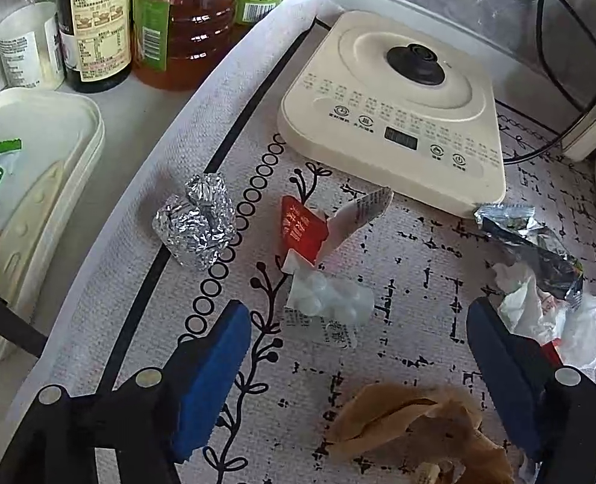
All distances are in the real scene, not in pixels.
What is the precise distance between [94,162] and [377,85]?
21.1 centimetres

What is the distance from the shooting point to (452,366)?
0.622 feet

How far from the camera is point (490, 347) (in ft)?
0.295

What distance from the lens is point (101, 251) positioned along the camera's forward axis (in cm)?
15.6

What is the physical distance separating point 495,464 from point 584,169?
35.6cm

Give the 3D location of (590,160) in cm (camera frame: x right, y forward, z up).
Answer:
(34.7, 33.4, 9.2)

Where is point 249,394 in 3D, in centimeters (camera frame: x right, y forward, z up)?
(-2.5, 16.6, -7.3)

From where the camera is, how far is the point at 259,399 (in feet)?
0.544

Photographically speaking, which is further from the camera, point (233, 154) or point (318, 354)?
point (233, 154)

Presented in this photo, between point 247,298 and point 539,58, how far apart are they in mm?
389

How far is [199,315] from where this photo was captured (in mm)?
182

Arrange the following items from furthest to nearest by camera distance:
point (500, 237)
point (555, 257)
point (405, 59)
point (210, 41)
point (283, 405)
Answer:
1. point (405, 59)
2. point (210, 41)
3. point (500, 237)
4. point (555, 257)
5. point (283, 405)

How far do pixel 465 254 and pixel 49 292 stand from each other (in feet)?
0.844

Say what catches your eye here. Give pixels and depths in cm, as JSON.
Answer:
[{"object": "small white blister pack", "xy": [330, 298], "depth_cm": 17.3}, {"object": "crumpled brown paper", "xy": [423, 432], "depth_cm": 16.8}, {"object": "foil ball", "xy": [193, 220], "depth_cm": 16.3}]

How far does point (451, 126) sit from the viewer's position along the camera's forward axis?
0.256 m

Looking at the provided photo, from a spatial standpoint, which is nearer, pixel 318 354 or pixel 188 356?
pixel 188 356

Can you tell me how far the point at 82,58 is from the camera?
21.1 cm

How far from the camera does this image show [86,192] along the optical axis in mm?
202
